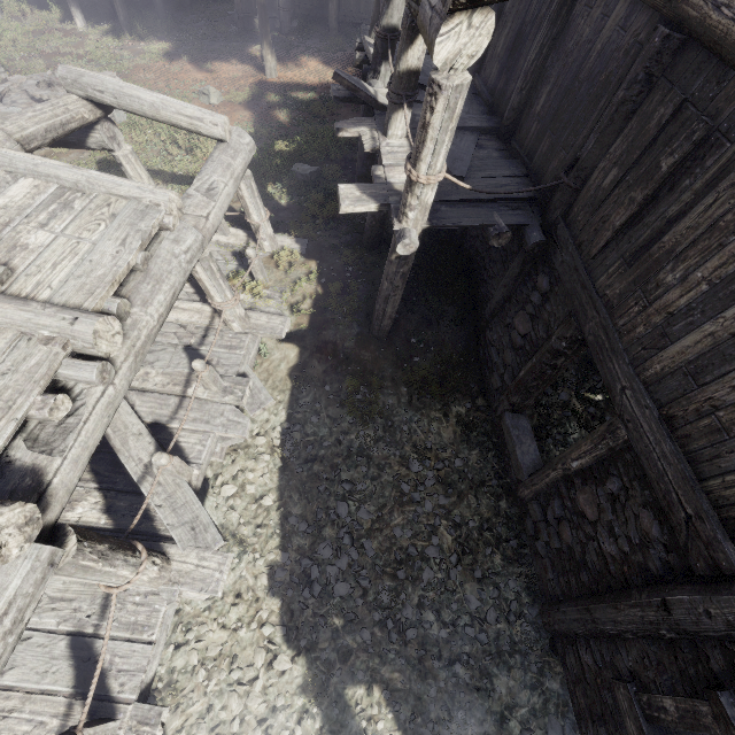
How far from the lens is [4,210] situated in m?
4.21

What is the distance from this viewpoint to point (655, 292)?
12.4 ft

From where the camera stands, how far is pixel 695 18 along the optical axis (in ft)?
10.7

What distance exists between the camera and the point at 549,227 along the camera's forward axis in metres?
5.39

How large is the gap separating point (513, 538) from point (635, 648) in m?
2.70

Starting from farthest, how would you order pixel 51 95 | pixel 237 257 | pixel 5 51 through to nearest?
pixel 5 51, pixel 51 95, pixel 237 257

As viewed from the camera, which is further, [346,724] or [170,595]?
[346,724]

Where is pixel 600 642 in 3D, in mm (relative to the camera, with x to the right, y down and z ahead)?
(2798, 3309, 4422)

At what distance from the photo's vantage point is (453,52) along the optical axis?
3646 mm

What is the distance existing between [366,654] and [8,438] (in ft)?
18.4

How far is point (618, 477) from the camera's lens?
4180 millimetres

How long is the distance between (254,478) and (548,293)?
582 cm

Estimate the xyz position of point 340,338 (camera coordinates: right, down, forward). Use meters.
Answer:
(-0.56, -0.61, 7.60)

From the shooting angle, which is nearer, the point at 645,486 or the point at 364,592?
the point at 645,486

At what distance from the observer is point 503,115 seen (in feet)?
22.4

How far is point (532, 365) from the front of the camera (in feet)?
18.7

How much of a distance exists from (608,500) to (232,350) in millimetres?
6156

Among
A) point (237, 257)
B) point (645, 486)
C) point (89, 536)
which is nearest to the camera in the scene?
point (89, 536)

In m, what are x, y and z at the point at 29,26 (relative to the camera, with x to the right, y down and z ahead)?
(-15.37, -15.48, 16.70)

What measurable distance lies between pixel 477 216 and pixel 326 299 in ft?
11.0

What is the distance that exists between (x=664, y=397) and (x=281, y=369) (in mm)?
6096

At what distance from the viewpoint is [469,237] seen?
813cm

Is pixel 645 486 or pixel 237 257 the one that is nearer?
pixel 645 486
